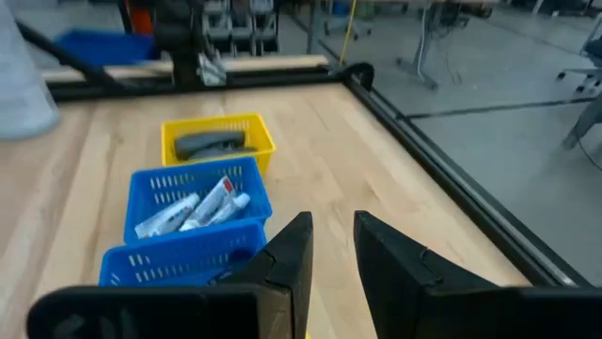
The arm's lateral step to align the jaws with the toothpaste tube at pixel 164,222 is 17.1 centimeters to the left.
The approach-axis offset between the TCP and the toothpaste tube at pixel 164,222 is 21.1 centimeters.
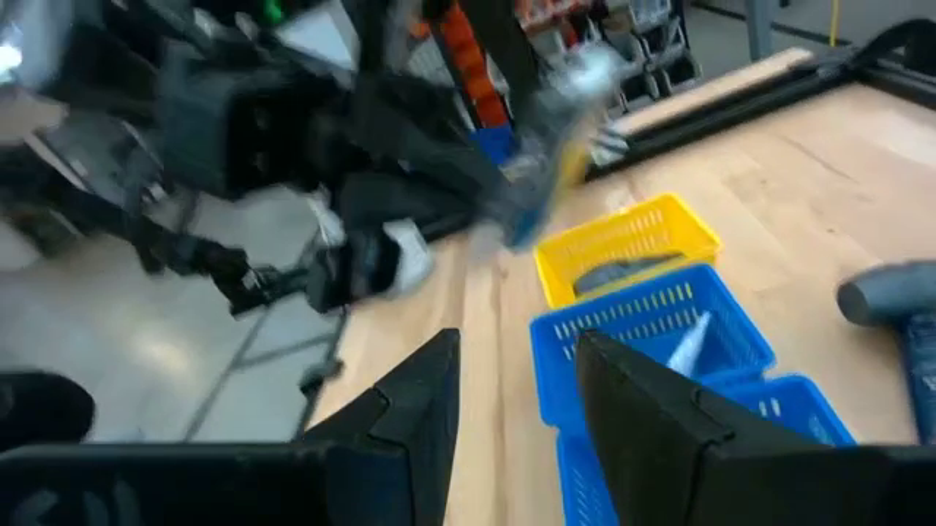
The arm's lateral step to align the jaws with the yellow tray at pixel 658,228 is 18.4 centimeters to the right.
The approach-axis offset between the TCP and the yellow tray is 37.5 centimeters.
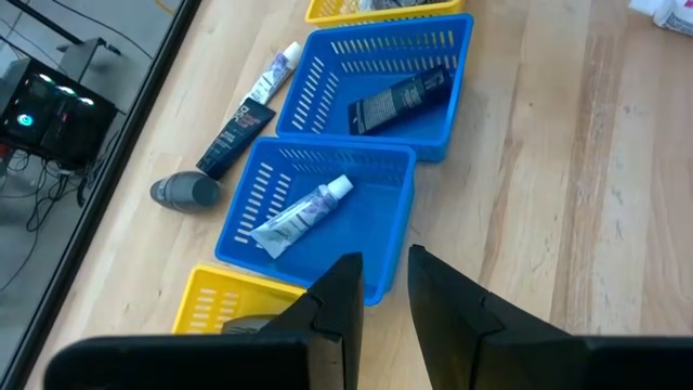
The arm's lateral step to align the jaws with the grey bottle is 17.7 centimeters to the left.
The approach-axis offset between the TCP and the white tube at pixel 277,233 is 18.7 centimeters.
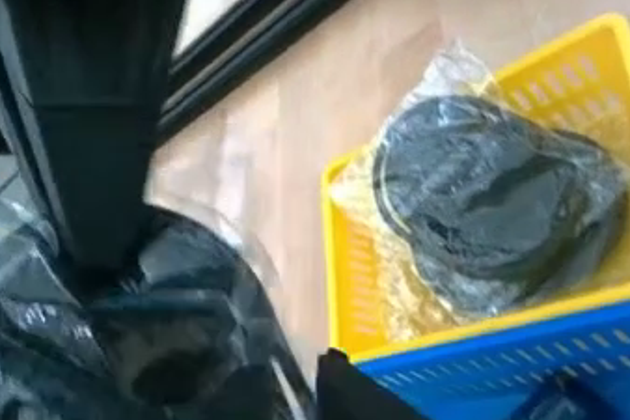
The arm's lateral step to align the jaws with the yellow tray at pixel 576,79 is 13.5 centimeters to the right.
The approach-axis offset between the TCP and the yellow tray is 16.9 centimeters.
